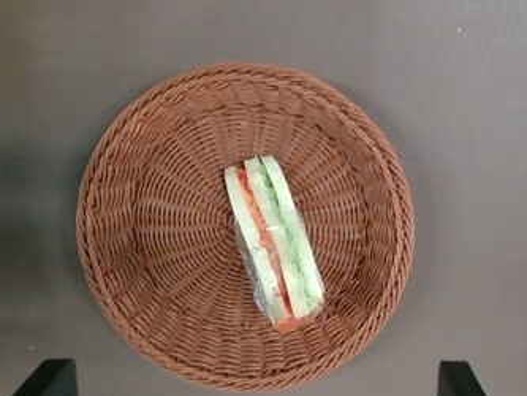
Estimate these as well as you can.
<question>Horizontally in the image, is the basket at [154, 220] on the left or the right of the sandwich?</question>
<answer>left</answer>
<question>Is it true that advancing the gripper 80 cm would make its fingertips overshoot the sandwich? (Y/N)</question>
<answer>Y</answer>
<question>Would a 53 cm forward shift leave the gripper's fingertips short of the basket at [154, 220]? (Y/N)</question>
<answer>N</answer>
